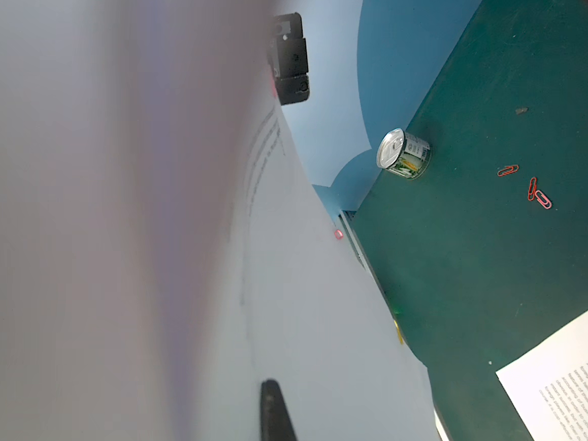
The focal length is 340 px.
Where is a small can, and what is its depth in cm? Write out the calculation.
Location: (404, 151)
Edges: (380, 143), (426, 166)
Size in the image = sqrt((426 - 380)^2 + (166 - 143)^2) = 51 px
Real size: about 9.3 cm
Depth = focal length * real size / size in the image = 340 * 9.3 / 51 = 62.0 cm
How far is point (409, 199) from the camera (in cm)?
65.1
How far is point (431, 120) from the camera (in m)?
0.663
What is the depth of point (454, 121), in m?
0.600
